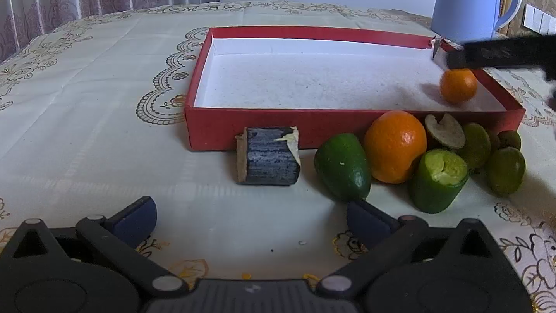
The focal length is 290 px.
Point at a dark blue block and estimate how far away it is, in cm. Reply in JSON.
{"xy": [268, 160], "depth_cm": 15.4}
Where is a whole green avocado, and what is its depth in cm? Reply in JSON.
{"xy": [344, 168], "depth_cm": 15.1}
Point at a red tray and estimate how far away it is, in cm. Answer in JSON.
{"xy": [222, 129], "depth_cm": 18.4}
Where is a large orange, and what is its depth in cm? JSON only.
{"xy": [395, 152], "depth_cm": 15.1}
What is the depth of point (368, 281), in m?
0.060
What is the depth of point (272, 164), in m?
0.154
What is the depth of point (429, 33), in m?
0.493
